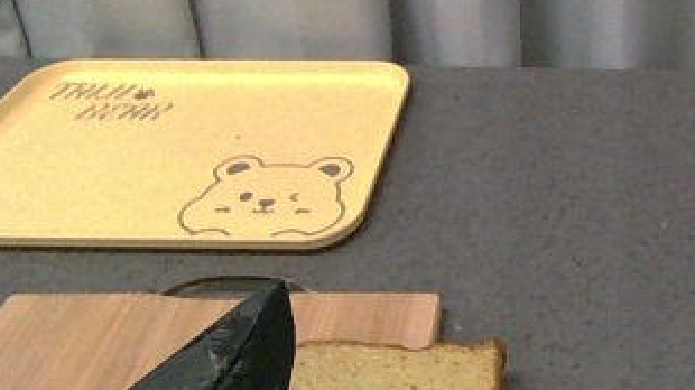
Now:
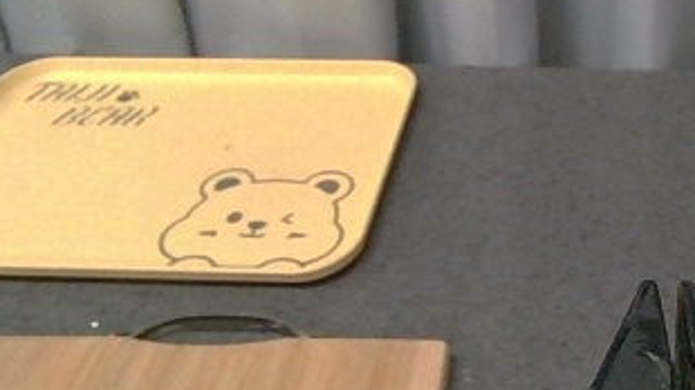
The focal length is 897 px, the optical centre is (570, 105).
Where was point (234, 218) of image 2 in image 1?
[245, 197]
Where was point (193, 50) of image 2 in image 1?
[203, 53]
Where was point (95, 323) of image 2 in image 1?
[123, 285]
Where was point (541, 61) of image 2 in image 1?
[524, 62]
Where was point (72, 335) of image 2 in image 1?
[105, 293]
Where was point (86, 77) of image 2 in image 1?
[104, 77]
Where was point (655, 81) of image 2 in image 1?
[628, 79]
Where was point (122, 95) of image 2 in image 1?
[138, 93]
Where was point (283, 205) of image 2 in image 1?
[290, 185]
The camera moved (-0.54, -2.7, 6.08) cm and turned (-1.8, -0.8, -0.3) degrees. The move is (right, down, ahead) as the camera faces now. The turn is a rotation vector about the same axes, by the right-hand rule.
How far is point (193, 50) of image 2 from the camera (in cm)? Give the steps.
Match in image 1: (203, 53)
Lens distortion: small
Without the rotation = (203, 53) rotated by (1.8, 0.8, 0.3) degrees = (217, 23)
Shift in y = 23 - 50 = -27 px
Pixels from centre = 23 - 105 = -82 px
Depth = (focal length * move down - pixels from centre * move ahead) / shift = (897 * (-2.7) - (-82) * 6.08) / (-27) = (-2421.9 - (-498.56)) / (-27) = -1923.34 / (-27) = 71.2 cm
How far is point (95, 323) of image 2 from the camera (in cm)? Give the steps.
Match in image 1: (123, 285)
Lens distortion: small
Without the rotation = (123, 285) rotated by (1.8, 0.8, 0.3) degrees = (140, 252)
Shift in y = 252 - 323 = -71 px
Pixels from centre = 252 - 105 = 147 px
Depth = (focal length * move down - pixels from centre * move ahead) / shift = (897 * (-2.7) - 147 * 6.08) / (-71) = (-2421.9 - 893.76) / (-71) = -3315.66 / (-71) = 46.7 cm
